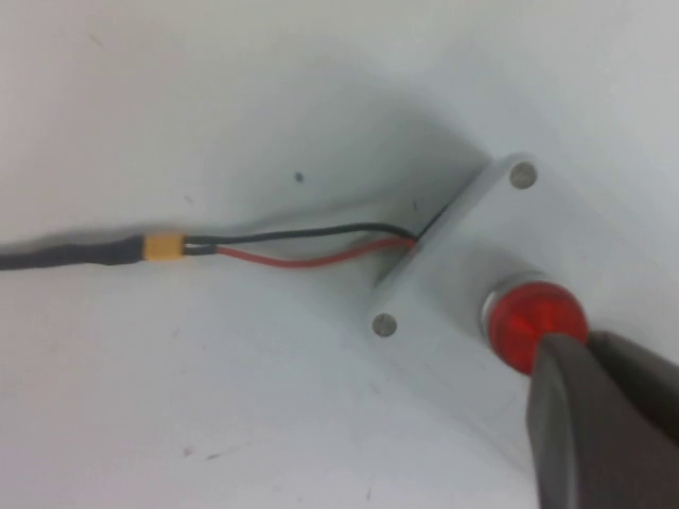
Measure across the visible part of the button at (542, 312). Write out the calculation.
Physical size ≈ 2.6 cm
Endpoints: (489, 343), (573, 295)
Size in pixels = √((573 - 489)² + (343 - 295)²) = 97 px
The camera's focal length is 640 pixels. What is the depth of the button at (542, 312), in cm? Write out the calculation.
Distance from the camera = focal length × physical size / size in pixels = 640 × 2.6 / 97 = 17.2 cm
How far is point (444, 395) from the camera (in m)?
0.202
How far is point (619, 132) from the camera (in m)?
0.249
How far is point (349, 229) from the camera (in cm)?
26.4
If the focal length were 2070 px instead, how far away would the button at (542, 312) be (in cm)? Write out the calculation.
Distance from the camera = focal length × physical size / size in pixels = 2070 × 2.6 / 97 = 55.5 cm
